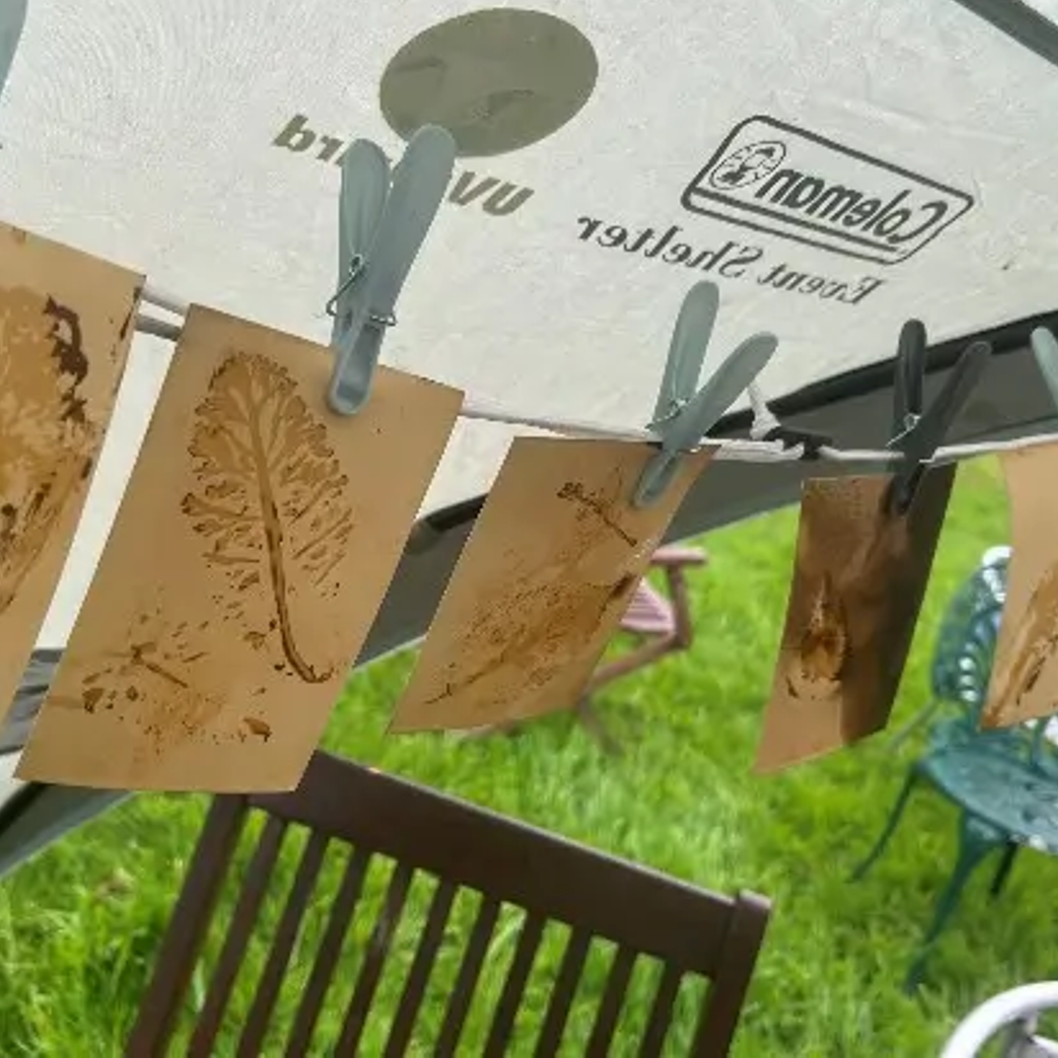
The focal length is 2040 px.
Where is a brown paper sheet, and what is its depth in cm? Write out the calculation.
Position in the image: (240, 566)
Edges: (127, 787), (332, 360)
Span in the image = √((332 − 127)² + (787 − 360)²) = 474 px
Real span ≈ 14.8 cm
Distance from the camera = focal length × real span / span in the image = 2040 × 14.8 / 474 = 63.7 cm
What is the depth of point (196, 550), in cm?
62.7
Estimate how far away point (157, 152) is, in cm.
76.1
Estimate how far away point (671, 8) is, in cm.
75.8
